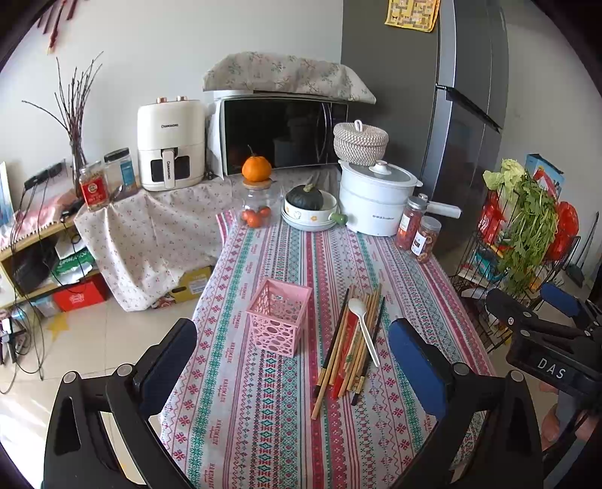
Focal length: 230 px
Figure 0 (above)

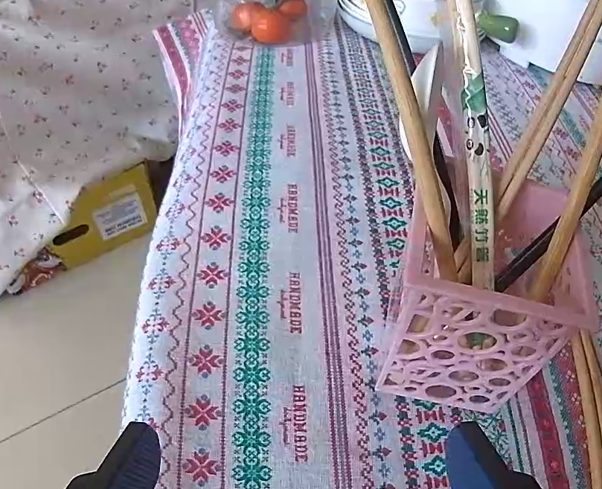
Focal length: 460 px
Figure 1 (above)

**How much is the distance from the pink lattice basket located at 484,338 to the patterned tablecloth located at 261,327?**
4.8in.

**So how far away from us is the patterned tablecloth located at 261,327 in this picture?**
9.7in.

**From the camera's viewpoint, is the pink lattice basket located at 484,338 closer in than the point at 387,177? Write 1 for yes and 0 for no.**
1

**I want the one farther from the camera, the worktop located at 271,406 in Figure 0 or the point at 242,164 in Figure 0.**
The point at 242,164 in Figure 0.

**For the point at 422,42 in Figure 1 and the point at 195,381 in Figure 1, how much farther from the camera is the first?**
8.3in.

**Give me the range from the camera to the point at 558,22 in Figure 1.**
16.0in.

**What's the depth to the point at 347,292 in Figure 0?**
18.8in.

